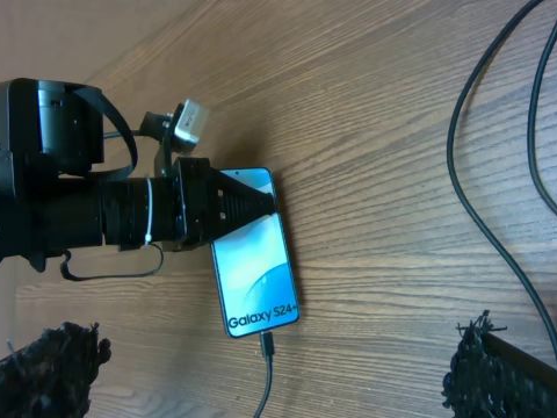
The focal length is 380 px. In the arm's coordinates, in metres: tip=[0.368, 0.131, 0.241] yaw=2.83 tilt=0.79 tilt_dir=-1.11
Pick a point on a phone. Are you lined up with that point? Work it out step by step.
Phone: at (251, 253)
Where the gripper would land if lowered vertically: (464, 280)
Offset right in the picture: about -0.177 m
Offset up in the picture: about 0.021 m
Picture right, in the arm's axes = (cos(yaw), sin(yaw)) = (cos(2.83), sin(2.83)) = (-0.952, 0.307)
Picture up, in the arm's axes = (-sin(yaw), cos(yaw)) = (-0.307, -0.952)
Move = offset right * picture right + offset up * picture up = -0.177 * (-0.952, 0.307) + 0.021 * (-0.307, -0.952) = (0.162, -0.074) m
Goal = tip + move = (0.368, 0.131) + (0.162, -0.074) = (0.530, 0.057) m
Distance to move = sqrt(0.162^2 + (-0.074)^2) = 0.178 m
Lined up (within 0.02 m)? 0.178 >= 0.02, so no
